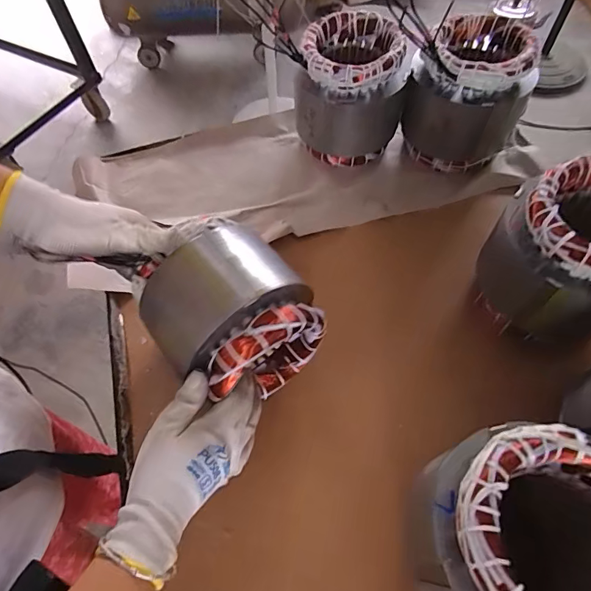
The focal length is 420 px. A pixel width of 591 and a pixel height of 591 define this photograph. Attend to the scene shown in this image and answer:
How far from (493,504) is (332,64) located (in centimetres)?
48.1

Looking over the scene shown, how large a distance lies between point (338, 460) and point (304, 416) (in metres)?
0.06

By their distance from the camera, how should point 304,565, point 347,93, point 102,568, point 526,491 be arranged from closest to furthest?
point 102,568, point 526,491, point 304,565, point 347,93

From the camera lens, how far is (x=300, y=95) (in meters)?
0.56

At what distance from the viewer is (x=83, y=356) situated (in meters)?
1.44

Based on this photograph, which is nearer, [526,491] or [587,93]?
[526,491]

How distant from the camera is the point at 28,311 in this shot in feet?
4.73

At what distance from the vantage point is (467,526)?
26.9 cm

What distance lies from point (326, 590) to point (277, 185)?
1.616 ft

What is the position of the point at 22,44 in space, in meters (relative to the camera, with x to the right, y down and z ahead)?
(-1.376, -1.268, 2.009)

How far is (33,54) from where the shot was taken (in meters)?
2.02

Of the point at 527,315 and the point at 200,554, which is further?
the point at 527,315

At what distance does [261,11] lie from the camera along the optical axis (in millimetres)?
1768

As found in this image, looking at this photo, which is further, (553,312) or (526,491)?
(553,312)

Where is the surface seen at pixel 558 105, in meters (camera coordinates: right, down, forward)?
(1.244, -0.909, 2.049)

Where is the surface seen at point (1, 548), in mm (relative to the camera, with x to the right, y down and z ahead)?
(-215, 184, 305)

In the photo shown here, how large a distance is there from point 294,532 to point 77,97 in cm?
207.9

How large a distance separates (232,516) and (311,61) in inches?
20.41

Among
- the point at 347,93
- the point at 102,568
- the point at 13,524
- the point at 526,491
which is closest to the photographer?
the point at 102,568

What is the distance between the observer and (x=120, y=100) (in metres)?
2.16

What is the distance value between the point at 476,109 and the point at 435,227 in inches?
6.08

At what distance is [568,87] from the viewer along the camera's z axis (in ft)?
6.90

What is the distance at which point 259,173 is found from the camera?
2.102ft
